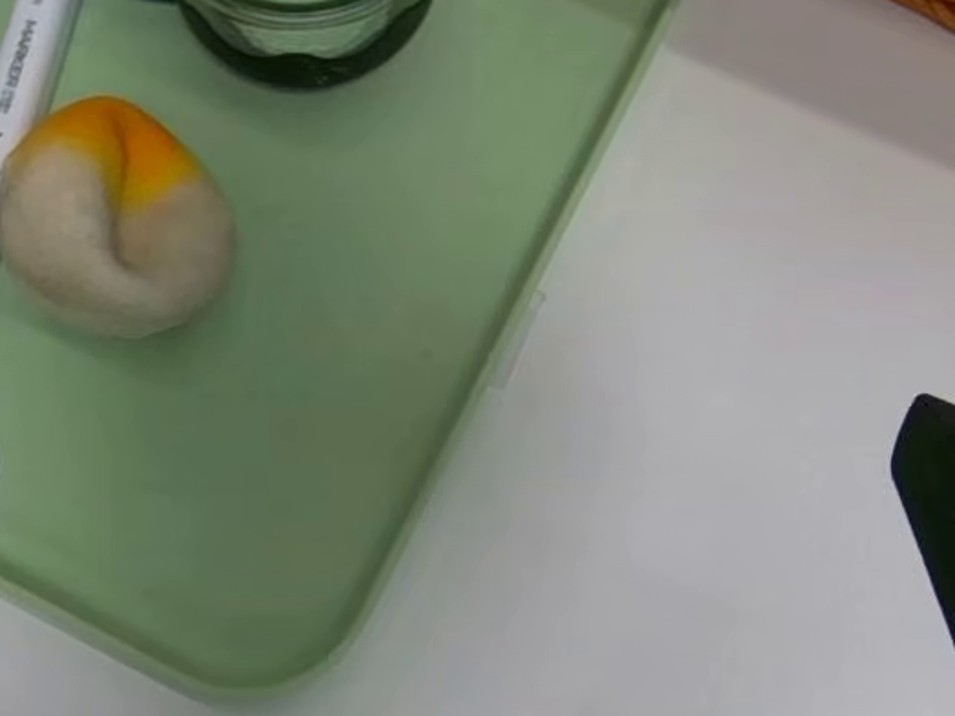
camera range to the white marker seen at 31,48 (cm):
33.7
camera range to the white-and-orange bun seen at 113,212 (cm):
29.8
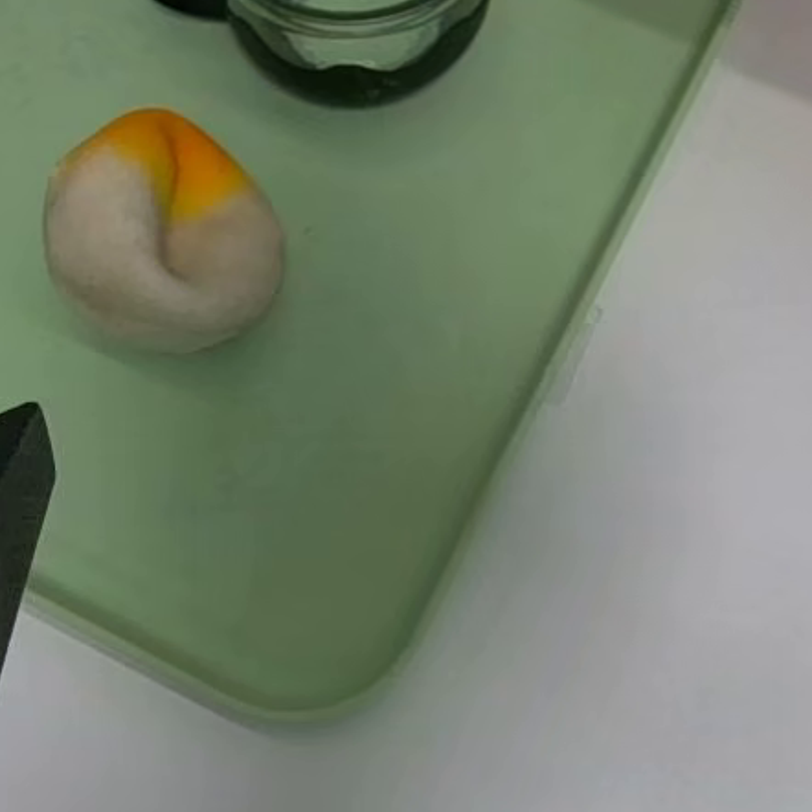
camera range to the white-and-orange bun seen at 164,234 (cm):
29.5
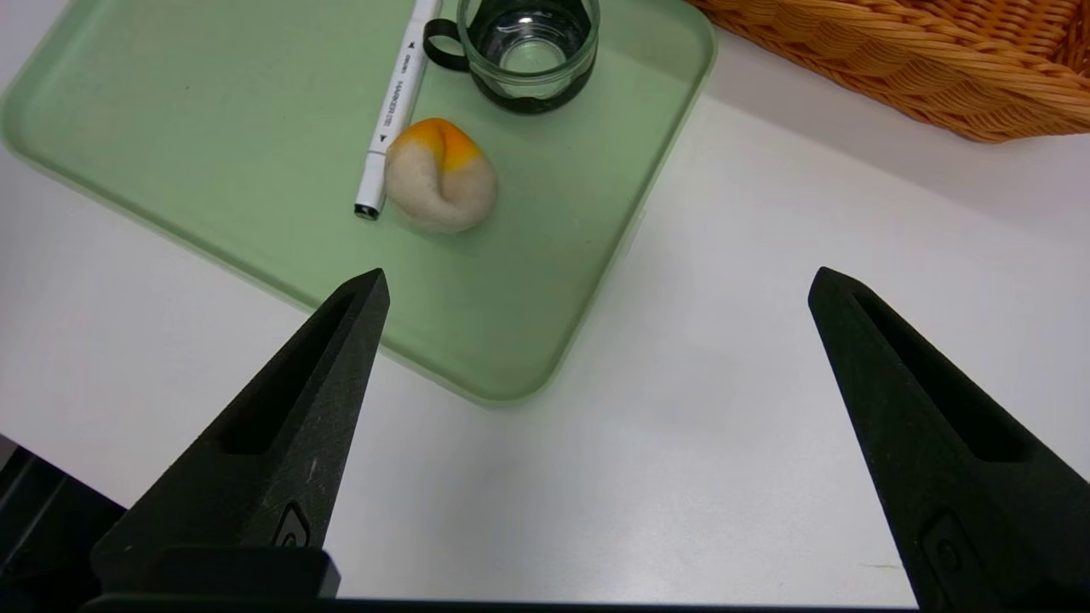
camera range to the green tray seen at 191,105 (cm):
34.4
